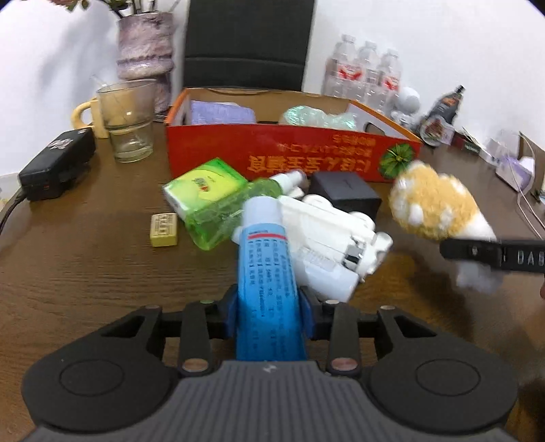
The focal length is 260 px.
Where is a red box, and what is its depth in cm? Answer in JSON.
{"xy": [258, 149], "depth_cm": 25.9}
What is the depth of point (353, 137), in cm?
26.7
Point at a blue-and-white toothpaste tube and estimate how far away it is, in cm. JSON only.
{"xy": [269, 329], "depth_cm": 11.1}
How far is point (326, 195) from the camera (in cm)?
23.0
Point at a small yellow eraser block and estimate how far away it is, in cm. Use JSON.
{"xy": [163, 231], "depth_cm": 19.4}
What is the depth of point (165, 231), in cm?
19.3
